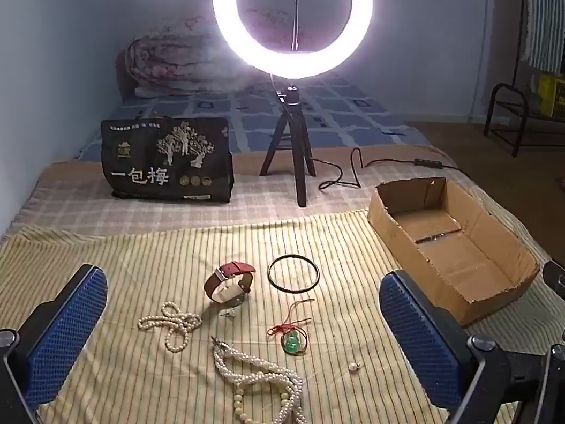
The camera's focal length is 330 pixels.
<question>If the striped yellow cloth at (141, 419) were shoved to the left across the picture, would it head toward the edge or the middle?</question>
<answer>The edge</answer>
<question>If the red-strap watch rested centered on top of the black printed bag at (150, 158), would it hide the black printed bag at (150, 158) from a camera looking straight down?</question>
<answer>No</answer>
